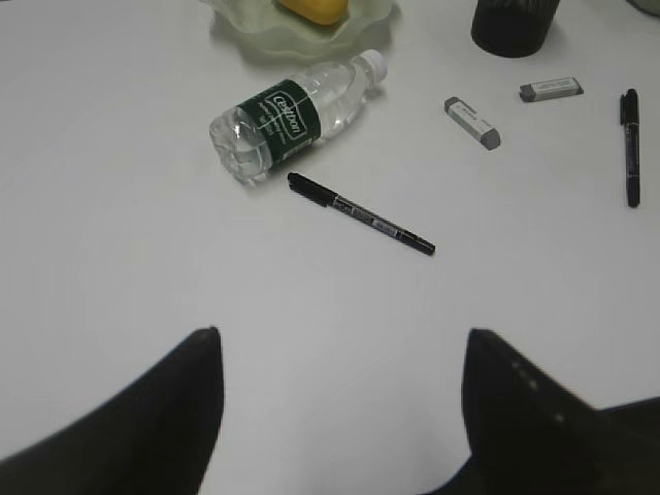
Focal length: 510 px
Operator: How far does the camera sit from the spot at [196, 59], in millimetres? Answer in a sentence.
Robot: The z-distance from the camera to the spot at [196, 59] is 536 millimetres.
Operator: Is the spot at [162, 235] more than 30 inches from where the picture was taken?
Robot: No.
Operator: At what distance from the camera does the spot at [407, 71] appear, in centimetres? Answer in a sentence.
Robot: Seen from the camera, the spot at [407, 71] lies at a depth of 52.3 centimetres.
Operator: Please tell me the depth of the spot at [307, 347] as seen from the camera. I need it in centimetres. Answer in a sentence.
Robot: Along the camera's viewing axis, the spot at [307, 347] is 36.1 centimetres out.
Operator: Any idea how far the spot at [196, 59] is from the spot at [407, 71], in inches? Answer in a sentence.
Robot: In the real scene, the spot at [196, 59] and the spot at [407, 71] are separated by 8.7 inches, point to point.
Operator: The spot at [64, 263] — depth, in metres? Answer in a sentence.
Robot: The spot at [64, 263] lies at roughly 0.400 metres from the camera.
